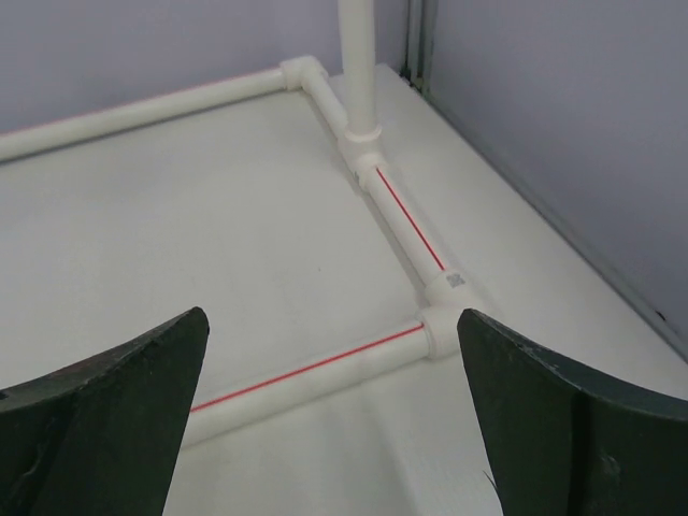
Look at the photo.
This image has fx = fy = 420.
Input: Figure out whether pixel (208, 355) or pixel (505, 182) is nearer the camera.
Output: Pixel (208, 355).
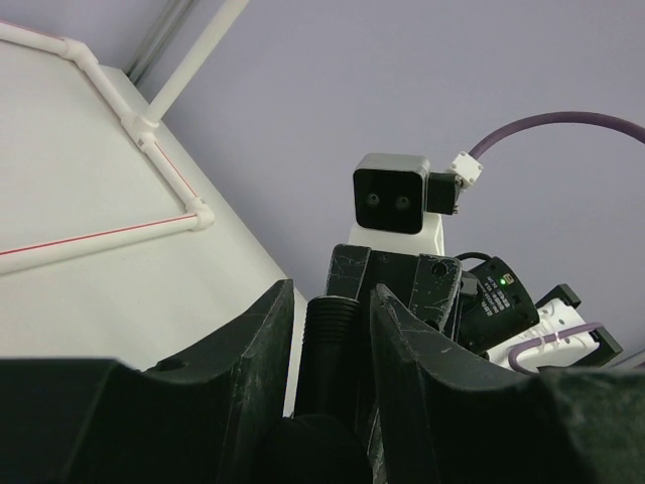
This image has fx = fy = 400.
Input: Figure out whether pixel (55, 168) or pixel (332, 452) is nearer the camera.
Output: Pixel (332, 452).
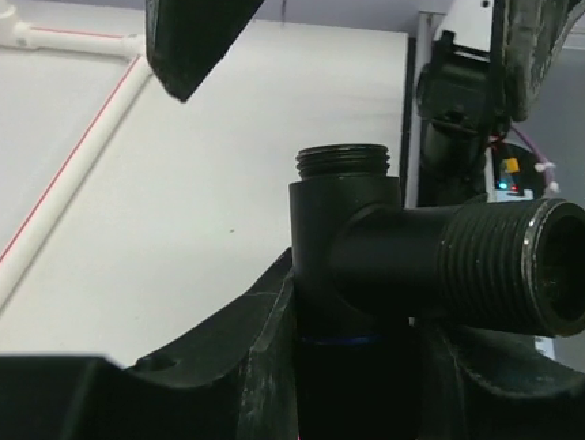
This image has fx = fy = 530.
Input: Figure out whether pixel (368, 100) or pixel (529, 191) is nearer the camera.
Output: Pixel (529, 191).
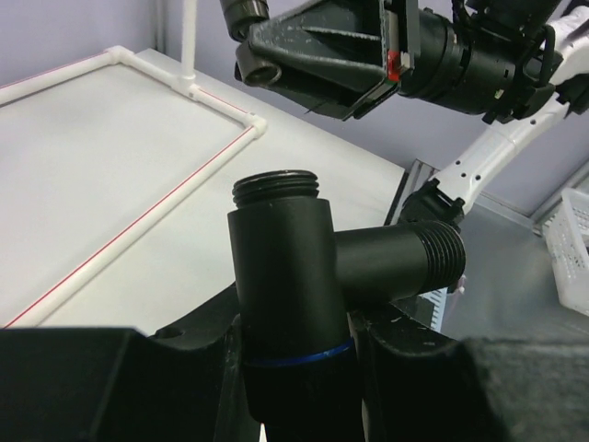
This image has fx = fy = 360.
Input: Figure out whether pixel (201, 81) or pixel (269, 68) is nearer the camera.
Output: Pixel (269, 68).
